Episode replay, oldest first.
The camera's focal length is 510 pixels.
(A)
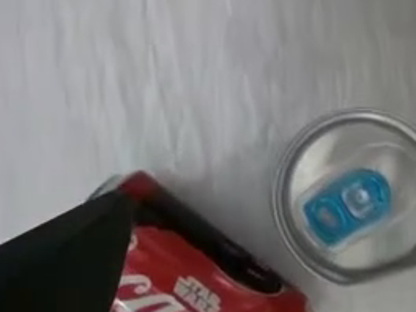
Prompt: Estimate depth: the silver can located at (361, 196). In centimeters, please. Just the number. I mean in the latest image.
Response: 14.4

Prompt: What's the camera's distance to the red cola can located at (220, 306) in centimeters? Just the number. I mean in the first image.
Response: 21.7

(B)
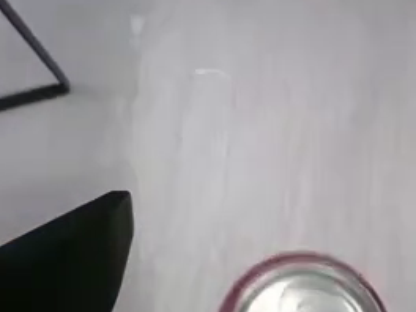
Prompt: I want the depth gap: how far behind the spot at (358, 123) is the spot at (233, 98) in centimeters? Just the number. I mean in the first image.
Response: 13.8

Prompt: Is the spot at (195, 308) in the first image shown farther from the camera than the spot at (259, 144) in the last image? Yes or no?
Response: No

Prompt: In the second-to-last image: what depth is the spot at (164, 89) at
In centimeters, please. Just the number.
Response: 28.7

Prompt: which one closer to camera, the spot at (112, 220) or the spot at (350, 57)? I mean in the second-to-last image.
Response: spot at (112, 220)

